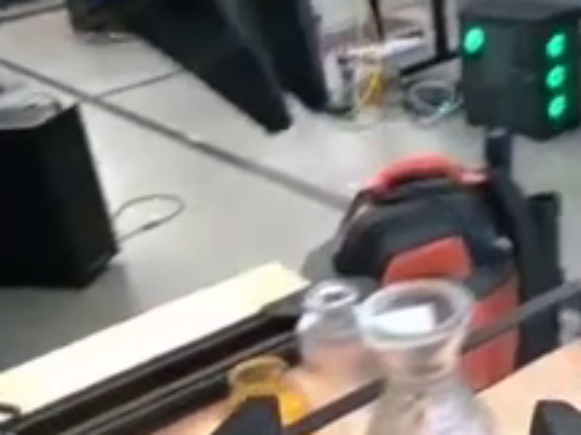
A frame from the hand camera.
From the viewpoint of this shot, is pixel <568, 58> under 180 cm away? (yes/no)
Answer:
no
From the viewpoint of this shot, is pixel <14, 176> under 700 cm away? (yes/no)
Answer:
yes
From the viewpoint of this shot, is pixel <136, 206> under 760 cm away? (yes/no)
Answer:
yes
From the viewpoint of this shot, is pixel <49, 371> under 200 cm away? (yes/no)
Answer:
yes
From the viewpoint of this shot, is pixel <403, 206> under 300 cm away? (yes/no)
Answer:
yes
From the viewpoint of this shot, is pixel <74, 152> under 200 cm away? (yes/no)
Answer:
no
